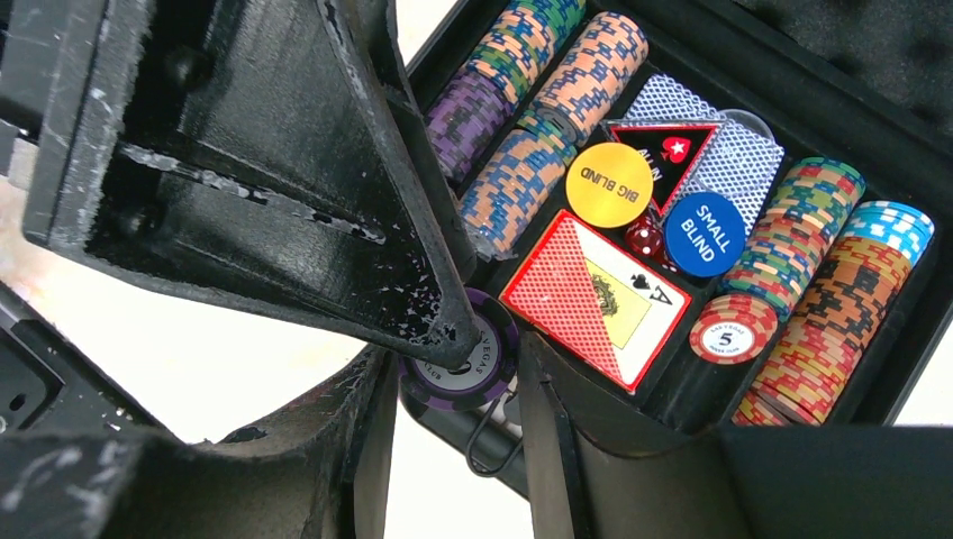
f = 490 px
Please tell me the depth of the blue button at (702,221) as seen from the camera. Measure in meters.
The depth is 0.276 m.

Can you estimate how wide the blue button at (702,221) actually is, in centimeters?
Around 4.8 cm across.

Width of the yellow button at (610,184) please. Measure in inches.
I'd put it at 1.9 in.

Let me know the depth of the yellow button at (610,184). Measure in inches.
Approximately 10.8 in.

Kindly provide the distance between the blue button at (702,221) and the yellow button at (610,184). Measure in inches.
2.3 in or so.

